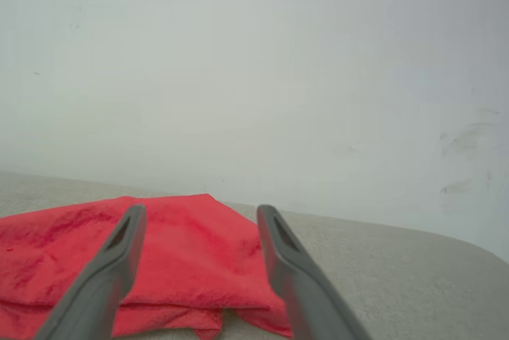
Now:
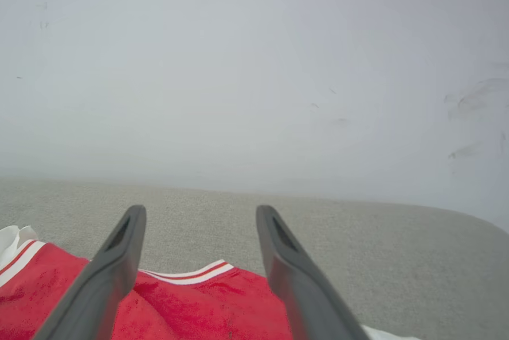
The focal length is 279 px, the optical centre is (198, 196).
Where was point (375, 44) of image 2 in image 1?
[384, 83]
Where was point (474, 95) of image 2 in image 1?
[466, 137]
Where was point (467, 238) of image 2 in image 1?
[470, 258]
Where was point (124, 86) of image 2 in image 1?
[145, 94]
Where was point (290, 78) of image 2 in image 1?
[306, 105]
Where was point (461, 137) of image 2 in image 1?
[452, 174]
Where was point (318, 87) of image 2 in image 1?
[330, 115]
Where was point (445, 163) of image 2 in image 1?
[437, 197]
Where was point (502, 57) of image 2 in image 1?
[491, 105]
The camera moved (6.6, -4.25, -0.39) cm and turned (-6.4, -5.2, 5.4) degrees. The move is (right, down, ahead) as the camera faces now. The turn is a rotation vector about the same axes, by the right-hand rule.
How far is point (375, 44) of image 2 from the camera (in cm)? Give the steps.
In image 1: (384, 83)
Lens distortion: too large to triangulate
Depth by eye ~ 41.1 cm
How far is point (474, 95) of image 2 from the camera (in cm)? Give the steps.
In image 1: (466, 137)
Lens distortion: too large to triangulate
Depth by eye ~ 41.2 cm
